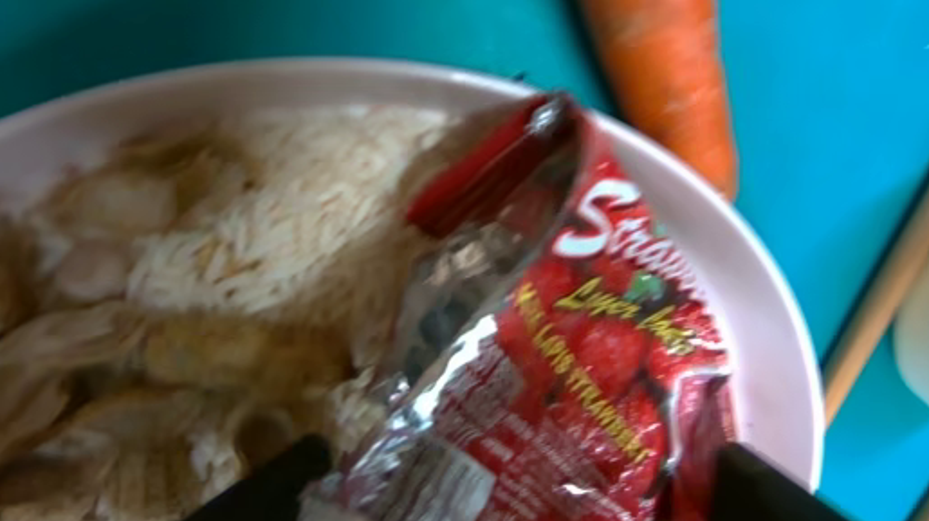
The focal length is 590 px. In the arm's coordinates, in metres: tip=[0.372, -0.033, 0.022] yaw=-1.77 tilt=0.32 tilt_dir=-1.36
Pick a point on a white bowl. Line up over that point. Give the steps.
White bowl: pixel (11, 155)
Going straight down, the gripper lands at: (519, 464)
Error right in the picture ~ -0.061 m
Error up in the picture ~ 0.052 m
Picture right, in the arm's axes = (cos(yaw), sin(yaw)) = (cos(-1.77), sin(-1.77)) = (-0.198, -0.980)
Picture up, in the arm's axes = (-sin(yaw), cos(yaw)) = (0.980, -0.198)
Move = error right * picture right + error up * picture up = -0.061 * (-0.198, -0.980) + 0.052 * (0.980, -0.198) = (0.063, 0.049) m
Goal = tip + move = (0.372, -0.033) + (0.063, 0.049) = (0.435, 0.016) m
Distance to move = sqrt(0.063**2 + 0.049**2) = 0.080 m
Lined up before the move (within 0.02 m)? 0.080 >= 0.02, so no
